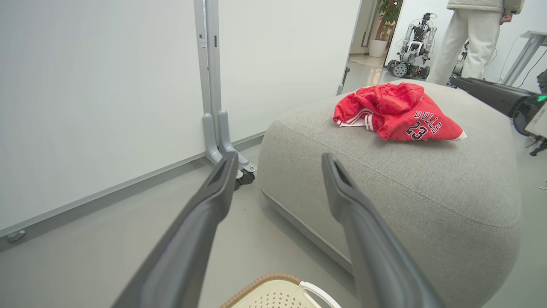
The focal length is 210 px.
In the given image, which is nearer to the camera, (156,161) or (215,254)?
(215,254)

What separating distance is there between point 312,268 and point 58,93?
2.448ft

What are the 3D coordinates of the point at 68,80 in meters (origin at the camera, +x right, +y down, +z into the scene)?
(-0.473, -0.155, 0.456)

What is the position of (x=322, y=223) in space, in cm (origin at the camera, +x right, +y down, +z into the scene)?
(11.0, 17.4, 48.4)

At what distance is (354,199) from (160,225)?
68.7 centimetres

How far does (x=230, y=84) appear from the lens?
0.79m

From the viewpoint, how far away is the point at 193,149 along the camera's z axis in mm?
796

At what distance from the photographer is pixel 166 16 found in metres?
0.55

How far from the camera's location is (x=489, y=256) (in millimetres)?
299

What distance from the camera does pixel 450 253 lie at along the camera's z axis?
32.0 centimetres

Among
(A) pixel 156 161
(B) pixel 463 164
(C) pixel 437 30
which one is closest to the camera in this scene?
(B) pixel 463 164

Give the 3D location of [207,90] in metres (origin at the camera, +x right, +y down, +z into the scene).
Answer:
(-0.239, -0.202, 0.736)

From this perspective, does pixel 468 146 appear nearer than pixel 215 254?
Yes

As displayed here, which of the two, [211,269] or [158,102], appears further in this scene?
[158,102]

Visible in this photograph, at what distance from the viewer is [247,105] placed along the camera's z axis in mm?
897

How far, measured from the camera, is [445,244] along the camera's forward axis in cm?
32.3

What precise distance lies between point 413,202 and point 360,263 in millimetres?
357

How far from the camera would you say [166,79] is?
2.030 feet

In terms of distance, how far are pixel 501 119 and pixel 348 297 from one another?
70.6 cm

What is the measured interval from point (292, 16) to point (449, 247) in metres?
0.92

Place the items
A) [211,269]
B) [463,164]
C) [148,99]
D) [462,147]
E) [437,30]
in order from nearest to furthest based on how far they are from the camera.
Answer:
1. [463,164]
2. [462,147]
3. [211,269]
4. [148,99]
5. [437,30]

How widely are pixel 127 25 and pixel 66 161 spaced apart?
1.238 ft

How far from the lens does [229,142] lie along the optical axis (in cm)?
87.4
